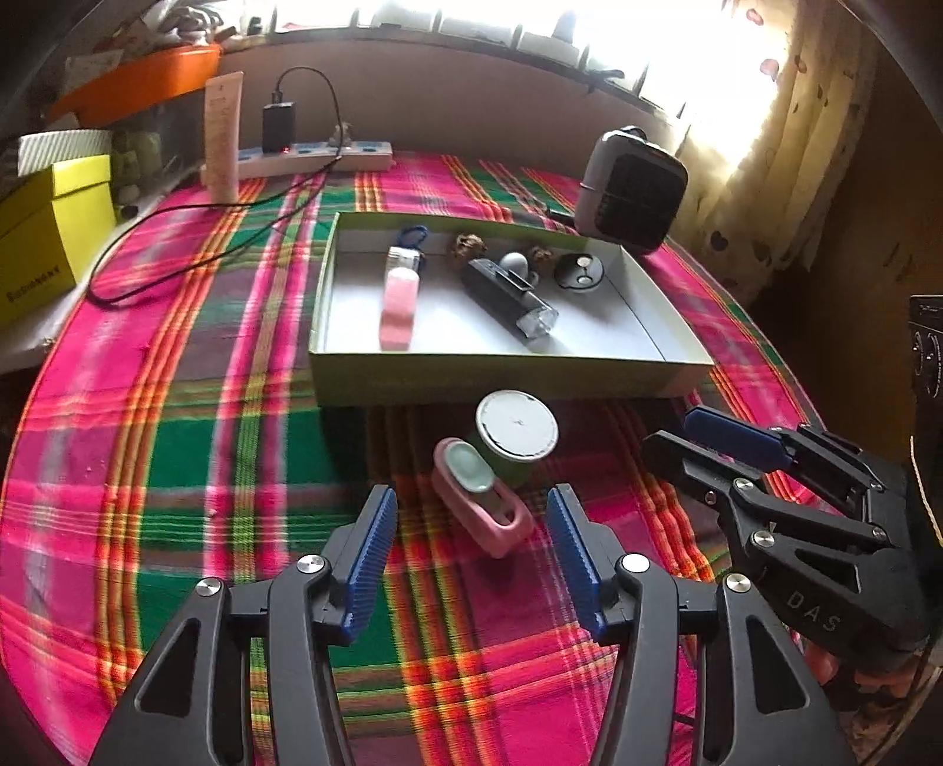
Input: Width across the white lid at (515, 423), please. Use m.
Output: 0.035 m
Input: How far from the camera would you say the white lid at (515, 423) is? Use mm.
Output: 144 mm
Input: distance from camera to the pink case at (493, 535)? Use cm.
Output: 12.6 cm
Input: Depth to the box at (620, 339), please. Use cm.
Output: 25.1 cm
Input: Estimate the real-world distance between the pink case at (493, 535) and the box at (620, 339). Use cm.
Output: 18.8 cm
